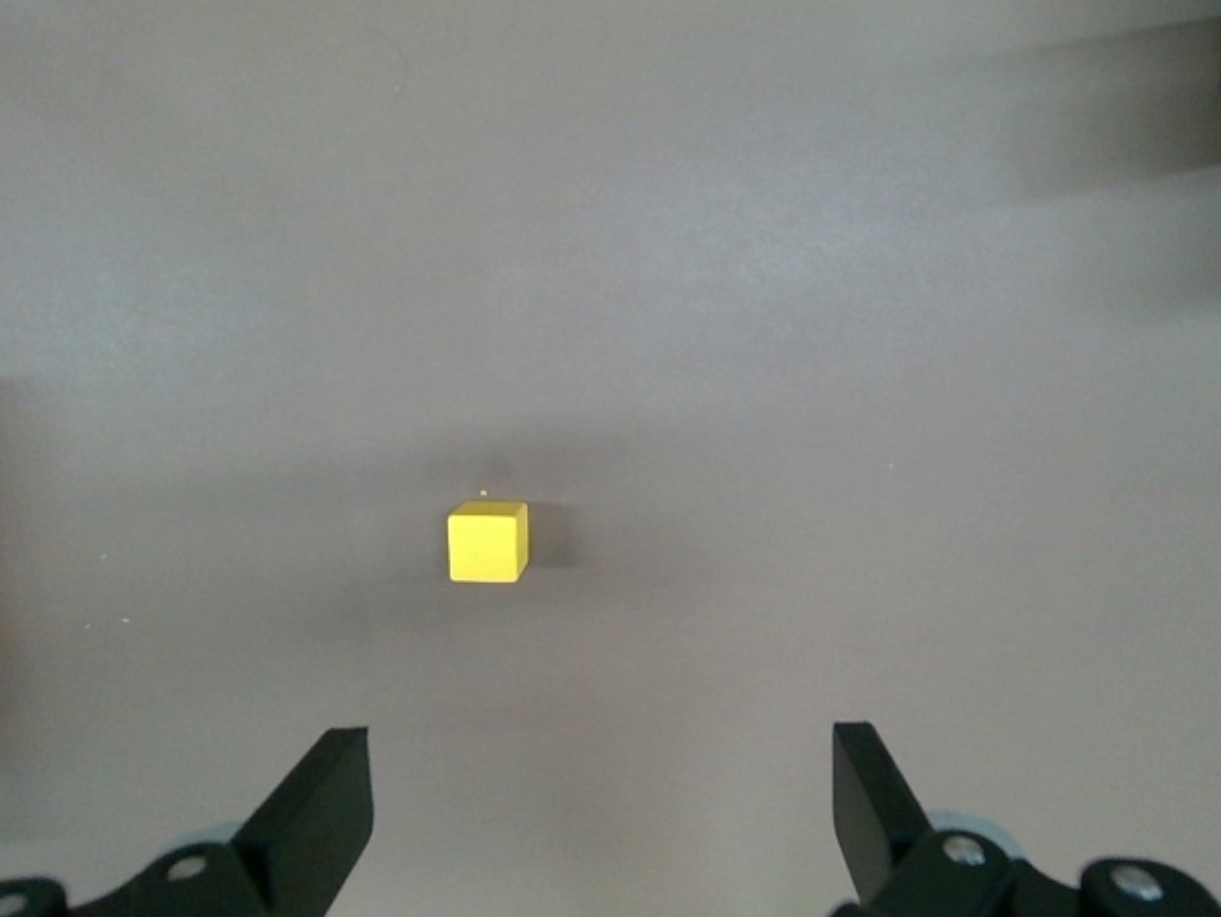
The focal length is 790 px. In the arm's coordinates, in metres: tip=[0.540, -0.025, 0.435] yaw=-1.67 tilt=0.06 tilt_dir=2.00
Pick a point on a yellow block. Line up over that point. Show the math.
Yellow block: at (483, 530)
Where the gripper would land: (662, 449)
Gap right in the image ≈ -0.125 m
Gap up in the image ≈ -0.050 m
Image right, in the arm's axes = (cos(yaw), sin(yaw)) = (cos(-1.67), sin(-1.67)) = (-0.099, -0.995)
Image up, in the arm's axes = (-sin(yaw), cos(yaw)) = (0.995, -0.099)
Move = gap right × image right + gap up × image up = -0.125 × (-0.099, -0.995) + (-0.050) × (0.995, -0.099) = (-0.037, 0.129) m
New position = tip + move = (0.540, -0.025) + (-0.037, 0.129) = (0.503, 0.104) m
Distance to move = √((-0.037)² + 0.129²) = 0.134 m
Lined up before moving (within 0.02 m)? 0.134 ≥ 0.02, so no
